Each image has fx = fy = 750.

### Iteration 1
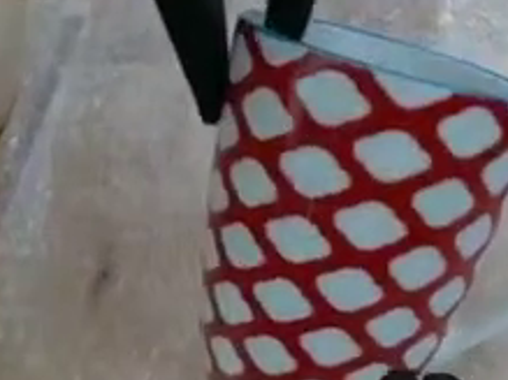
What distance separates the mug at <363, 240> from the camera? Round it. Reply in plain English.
Depth: 7 in.
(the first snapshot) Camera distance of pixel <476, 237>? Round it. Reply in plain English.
That's 8 in.
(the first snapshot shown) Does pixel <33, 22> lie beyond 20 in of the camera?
No.

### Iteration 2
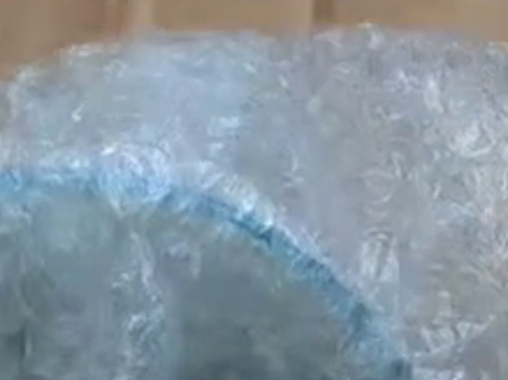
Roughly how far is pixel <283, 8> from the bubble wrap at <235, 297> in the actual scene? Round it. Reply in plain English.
Somewhere around 5 in.
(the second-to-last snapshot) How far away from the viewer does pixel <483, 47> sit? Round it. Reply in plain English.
13 in or so.
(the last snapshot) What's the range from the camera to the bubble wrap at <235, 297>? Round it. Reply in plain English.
About 3 in from the camera.
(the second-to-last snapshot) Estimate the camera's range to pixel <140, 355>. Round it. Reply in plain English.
I'd say 11 in.
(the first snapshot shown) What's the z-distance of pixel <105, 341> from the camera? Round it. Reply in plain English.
Close to 11 in.
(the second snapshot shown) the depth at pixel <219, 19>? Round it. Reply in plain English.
It's about 8 in away.
